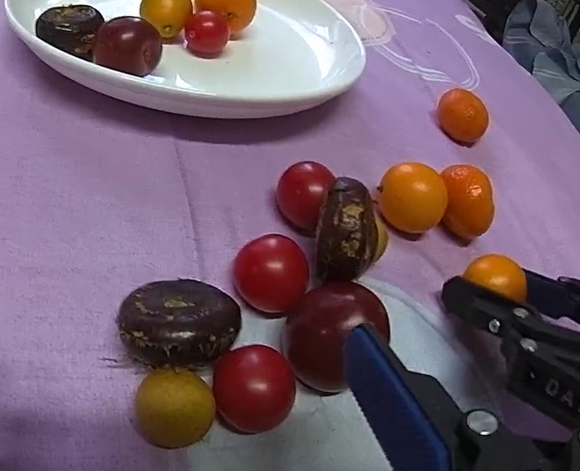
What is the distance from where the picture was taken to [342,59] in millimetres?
307

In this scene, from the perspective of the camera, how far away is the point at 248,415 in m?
0.138

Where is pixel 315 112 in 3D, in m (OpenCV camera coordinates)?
(0.019, -0.080, 0.288)

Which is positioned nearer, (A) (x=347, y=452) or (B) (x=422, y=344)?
(A) (x=347, y=452)

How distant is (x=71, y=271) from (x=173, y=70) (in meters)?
0.154

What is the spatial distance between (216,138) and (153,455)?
164 mm

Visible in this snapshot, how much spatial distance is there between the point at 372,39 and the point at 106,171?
305 millimetres

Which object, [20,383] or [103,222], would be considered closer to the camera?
[20,383]

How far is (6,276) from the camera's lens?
0.479 feet

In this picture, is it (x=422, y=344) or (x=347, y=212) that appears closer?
(x=347, y=212)

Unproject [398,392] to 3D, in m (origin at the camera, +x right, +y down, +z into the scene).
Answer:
(0.025, 0.034, 0.093)

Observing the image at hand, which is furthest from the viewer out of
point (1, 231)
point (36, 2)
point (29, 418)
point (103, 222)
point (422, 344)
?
point (36, 2)

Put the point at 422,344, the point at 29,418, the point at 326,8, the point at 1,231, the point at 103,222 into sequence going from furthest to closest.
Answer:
the point at 326,8
the point at 422,344
the point at 103,222
the point at 1,231
the point at 29,418

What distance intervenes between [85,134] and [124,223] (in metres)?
0.061

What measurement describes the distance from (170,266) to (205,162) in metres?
0.066

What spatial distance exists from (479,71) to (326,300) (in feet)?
1.316

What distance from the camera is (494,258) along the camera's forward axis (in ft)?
0.700

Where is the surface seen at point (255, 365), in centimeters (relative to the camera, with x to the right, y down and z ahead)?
(-1.0, 4.2, 14.3)

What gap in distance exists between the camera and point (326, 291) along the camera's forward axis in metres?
0.161

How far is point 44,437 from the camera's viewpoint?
120 mm

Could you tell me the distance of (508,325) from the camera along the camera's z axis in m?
0.168

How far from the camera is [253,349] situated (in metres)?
0.148

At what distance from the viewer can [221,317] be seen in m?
0.147
